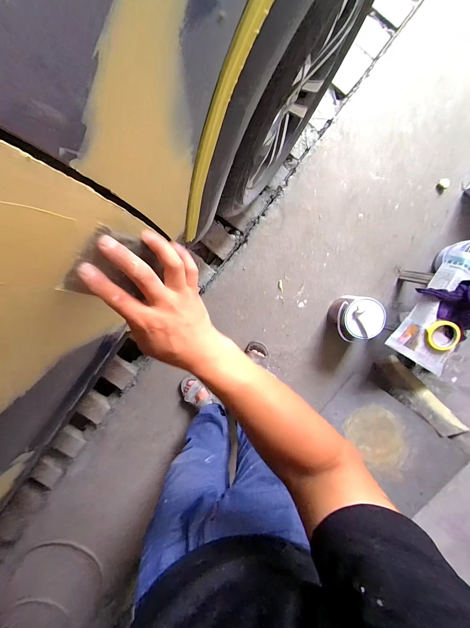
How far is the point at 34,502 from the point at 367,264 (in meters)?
1.859

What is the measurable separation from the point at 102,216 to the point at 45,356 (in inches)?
7.44

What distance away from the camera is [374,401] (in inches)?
38.55

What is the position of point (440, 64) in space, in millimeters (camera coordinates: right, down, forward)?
(852, -1032, 1061)

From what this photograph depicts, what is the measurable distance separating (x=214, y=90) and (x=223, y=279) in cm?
83.4

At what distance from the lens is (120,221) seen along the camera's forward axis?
0.853ft

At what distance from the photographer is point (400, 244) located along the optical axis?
1.059 metres

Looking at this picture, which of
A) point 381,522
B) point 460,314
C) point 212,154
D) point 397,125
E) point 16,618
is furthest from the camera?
point 16,618

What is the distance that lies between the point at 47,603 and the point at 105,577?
0.378 meters

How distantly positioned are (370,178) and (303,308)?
59.0 cm

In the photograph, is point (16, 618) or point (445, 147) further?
point (16, 618)

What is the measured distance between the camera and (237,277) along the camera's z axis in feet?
3.564

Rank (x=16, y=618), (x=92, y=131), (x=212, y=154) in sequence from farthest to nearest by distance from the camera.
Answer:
(x=16, y=618) → (x=212, y=154) → (x=92, y=131)

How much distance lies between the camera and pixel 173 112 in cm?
23.3

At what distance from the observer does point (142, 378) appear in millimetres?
1167

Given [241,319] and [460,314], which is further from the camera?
[241,319]

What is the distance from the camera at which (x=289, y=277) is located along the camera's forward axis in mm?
1090

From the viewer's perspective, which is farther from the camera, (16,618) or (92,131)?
(16,618)

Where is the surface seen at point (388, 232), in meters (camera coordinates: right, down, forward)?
(0.640, -0.338, 1.069)

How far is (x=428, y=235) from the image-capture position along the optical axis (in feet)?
3.455

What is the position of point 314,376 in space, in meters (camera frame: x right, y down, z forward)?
(0.359, 0.282, 1.161)

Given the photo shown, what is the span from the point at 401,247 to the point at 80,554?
2009 millimetres

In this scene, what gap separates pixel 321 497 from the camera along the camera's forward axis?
25.7 cm
